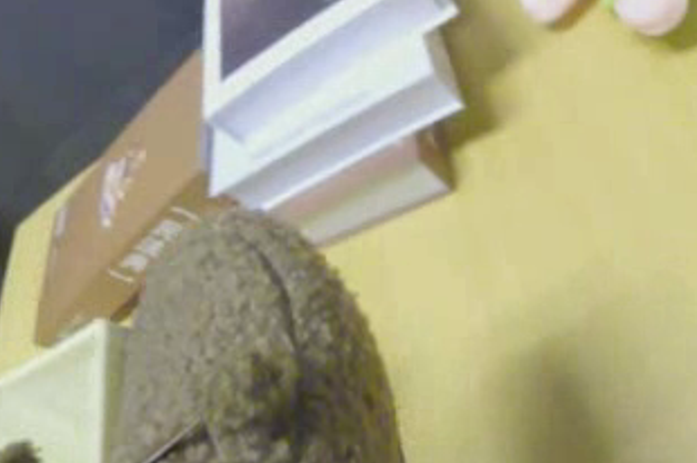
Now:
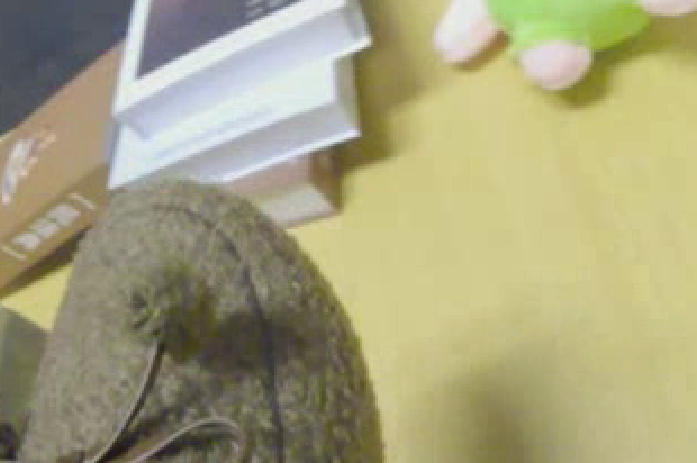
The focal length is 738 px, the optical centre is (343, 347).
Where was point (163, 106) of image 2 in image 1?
[252, 106]
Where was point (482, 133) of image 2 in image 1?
[589, 90]
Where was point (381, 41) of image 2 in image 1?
[466, 10]
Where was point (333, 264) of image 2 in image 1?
[460, 245]
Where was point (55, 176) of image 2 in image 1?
[152, 193]
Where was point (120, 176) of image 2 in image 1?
[219, 183]
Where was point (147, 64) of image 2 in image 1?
[229, 65]
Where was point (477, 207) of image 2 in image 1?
[601, 168]
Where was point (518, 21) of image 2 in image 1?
out of view
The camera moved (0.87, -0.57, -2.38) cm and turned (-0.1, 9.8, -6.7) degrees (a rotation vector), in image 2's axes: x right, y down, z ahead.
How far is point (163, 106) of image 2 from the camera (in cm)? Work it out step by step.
In image 1: (252, 106)
Lens distortion: too large to triangulate
Depth by eye: about 44.4 cm
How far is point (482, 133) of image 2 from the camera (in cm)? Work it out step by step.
In image 1: (589, 90)
Lens distortion: too large to triangulate
Depth by eye: about 44.5 cm
